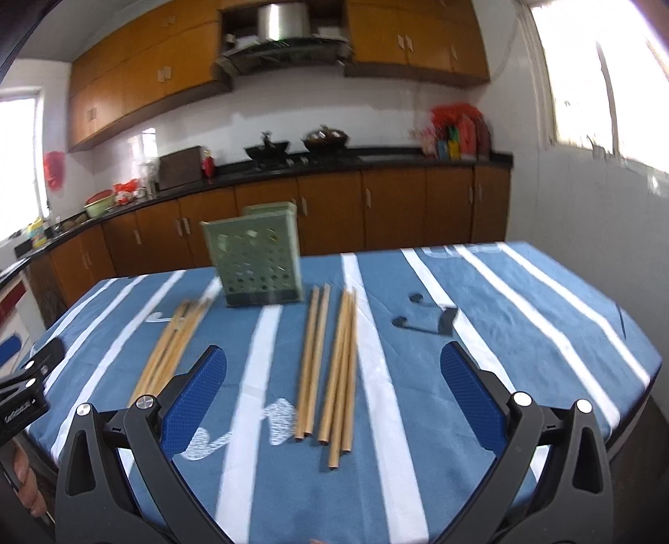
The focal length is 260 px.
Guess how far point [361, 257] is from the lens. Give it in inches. approx. 21.5 in
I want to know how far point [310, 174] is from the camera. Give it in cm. approx. 142.5 cm
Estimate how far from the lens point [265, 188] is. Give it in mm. approx. 1426 mm
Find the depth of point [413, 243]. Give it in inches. approx. 66.4 in
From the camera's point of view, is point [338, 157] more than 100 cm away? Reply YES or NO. YES
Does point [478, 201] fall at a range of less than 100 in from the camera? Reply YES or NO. YES
